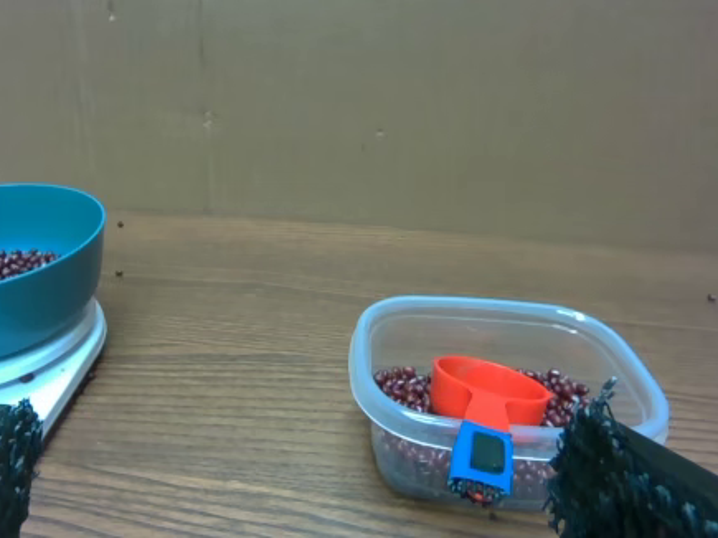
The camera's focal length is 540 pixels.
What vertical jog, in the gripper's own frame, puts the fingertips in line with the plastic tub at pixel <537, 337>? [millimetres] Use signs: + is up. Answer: -128
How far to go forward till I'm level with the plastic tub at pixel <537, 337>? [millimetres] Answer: 213
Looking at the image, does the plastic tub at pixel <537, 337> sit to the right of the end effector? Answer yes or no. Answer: yes
